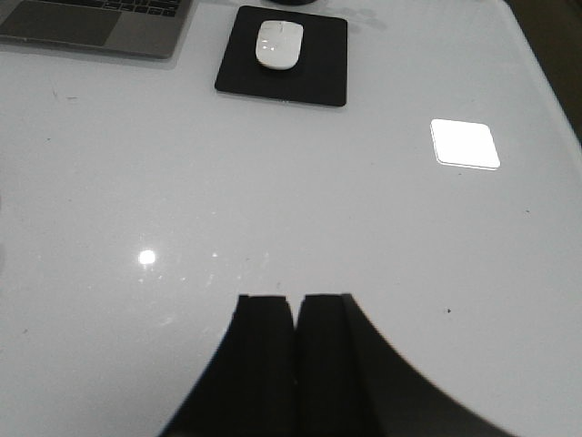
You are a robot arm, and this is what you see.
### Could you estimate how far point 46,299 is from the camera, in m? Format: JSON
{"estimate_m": 0.364}

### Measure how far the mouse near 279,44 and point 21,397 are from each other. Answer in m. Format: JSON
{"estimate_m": 0.468}

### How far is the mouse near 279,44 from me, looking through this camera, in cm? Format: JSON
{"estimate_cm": 58.1}

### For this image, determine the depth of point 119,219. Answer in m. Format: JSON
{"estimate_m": 0.418}

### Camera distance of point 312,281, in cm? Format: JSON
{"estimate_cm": 39.6}

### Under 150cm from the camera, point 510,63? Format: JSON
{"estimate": true}

